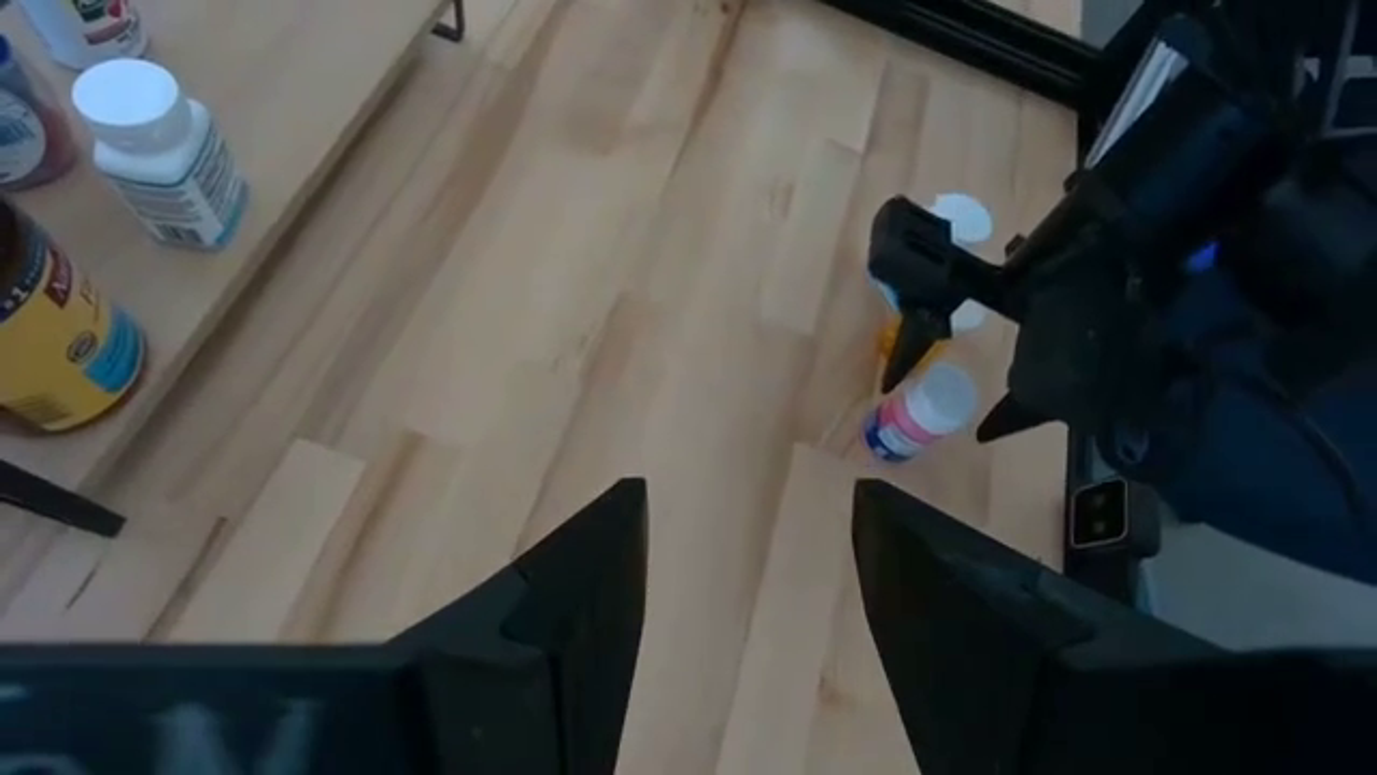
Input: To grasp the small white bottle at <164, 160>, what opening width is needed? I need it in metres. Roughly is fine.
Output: I'd say 0.05 metres.
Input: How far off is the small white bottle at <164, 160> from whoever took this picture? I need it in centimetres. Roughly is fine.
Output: 31 centimetres from the camera.
